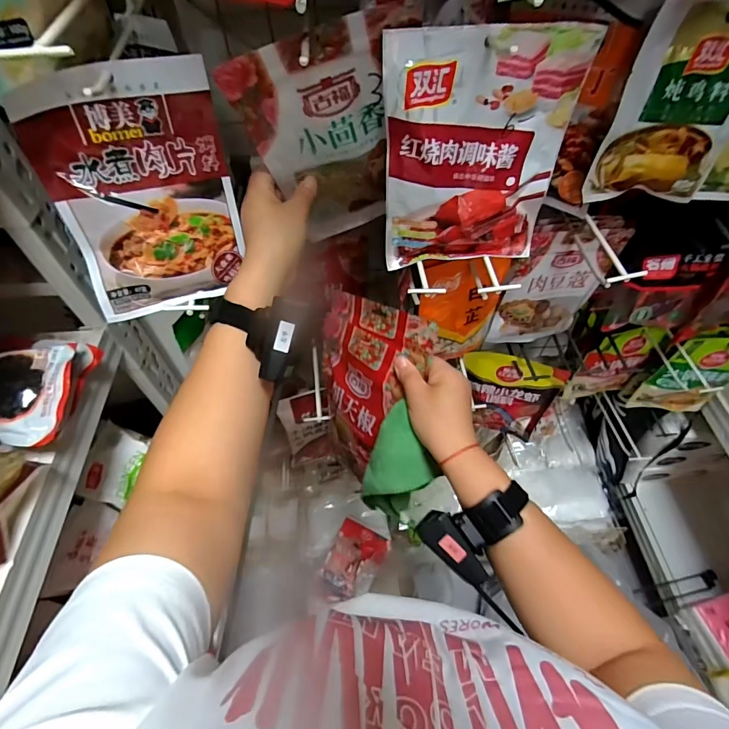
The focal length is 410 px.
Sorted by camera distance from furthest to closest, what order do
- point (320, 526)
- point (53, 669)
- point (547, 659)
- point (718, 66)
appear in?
point (320, 526), point (718, 66), point (547, 659), point (53, 669)

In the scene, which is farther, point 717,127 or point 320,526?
point 320,526

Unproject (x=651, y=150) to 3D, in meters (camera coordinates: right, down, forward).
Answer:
(0.283, -0.211, 0.406)

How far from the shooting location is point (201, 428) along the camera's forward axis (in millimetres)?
321

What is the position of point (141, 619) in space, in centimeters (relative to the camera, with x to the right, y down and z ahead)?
(-11.1, 12.7, 20.5)

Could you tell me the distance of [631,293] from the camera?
57.8 centimetres

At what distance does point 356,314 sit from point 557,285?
28.6 cm

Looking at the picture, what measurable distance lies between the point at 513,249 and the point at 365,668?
0.399 meters

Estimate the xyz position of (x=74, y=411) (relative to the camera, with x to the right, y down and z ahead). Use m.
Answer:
(-0.394, 0.063, 0.561)

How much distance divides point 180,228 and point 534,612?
0.457 meters

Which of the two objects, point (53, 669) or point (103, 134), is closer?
point (53, 669)

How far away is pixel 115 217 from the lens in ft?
1.171

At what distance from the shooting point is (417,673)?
23.9 cm

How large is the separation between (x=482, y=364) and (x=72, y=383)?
64.4cm

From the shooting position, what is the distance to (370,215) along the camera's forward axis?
453 millimetres

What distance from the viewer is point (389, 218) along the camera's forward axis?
1.342ft

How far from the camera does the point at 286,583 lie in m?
1.038

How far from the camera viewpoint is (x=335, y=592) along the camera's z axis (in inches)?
36.73

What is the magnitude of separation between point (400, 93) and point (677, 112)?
10.59 inches

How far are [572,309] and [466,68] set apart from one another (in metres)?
0.410

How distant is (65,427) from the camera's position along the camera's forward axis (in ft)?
1.804

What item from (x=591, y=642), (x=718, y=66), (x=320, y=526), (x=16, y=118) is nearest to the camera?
(x=16, y=118)

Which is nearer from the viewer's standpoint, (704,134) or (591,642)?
(591,642)
